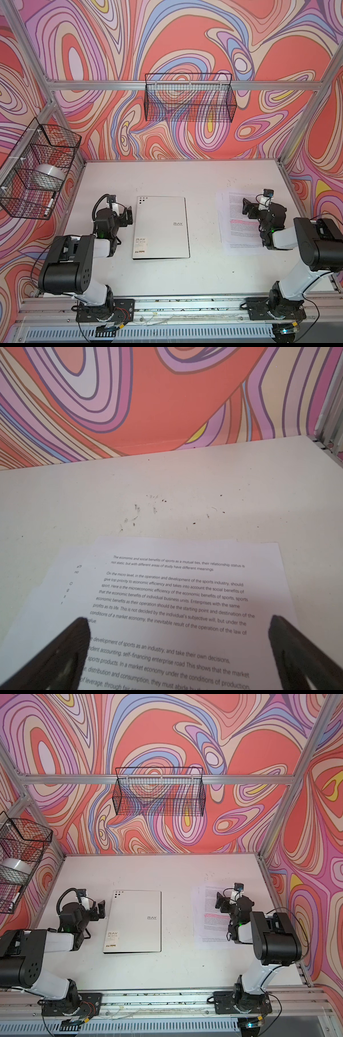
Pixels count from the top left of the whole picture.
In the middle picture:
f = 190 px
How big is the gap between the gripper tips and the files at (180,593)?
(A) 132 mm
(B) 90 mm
(B)
